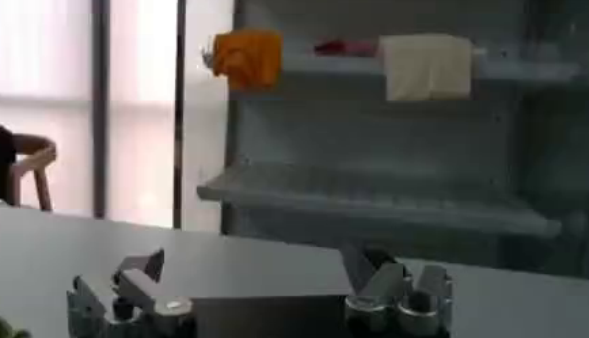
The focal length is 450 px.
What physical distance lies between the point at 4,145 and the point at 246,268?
5.621 feet

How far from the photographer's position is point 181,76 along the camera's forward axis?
1.100m

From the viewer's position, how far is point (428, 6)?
145.2 cm

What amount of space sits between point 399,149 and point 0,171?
160.3cm

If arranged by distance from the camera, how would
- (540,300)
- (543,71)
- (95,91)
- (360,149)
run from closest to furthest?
(540,300), (543,71), (360,149), (95,91)

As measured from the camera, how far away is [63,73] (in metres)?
1.942

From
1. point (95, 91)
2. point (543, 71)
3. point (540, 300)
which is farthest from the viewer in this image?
point (95, 91)

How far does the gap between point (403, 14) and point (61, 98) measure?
1.512m

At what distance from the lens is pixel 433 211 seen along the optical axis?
118.0cm

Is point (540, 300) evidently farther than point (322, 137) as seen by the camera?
No

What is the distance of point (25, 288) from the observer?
0.455 meters

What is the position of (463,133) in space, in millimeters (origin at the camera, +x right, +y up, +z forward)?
(527, 112, 1480)

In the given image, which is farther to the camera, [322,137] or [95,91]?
[95,91]

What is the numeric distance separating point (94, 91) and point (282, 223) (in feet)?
3.435

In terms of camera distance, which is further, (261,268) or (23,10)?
(23,10)

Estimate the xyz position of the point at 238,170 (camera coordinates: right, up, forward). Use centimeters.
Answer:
(-18.8, -0.4, 146.5)

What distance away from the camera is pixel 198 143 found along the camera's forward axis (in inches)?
51.67

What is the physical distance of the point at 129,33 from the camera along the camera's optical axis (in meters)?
1.844

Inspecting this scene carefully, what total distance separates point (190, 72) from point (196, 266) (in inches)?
28.31

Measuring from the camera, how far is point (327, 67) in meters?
1.173

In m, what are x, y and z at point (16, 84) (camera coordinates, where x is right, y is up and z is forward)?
(-1.320, 0.400, 1.995)

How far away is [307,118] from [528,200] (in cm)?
69.5

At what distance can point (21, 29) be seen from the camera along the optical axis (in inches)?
76.33
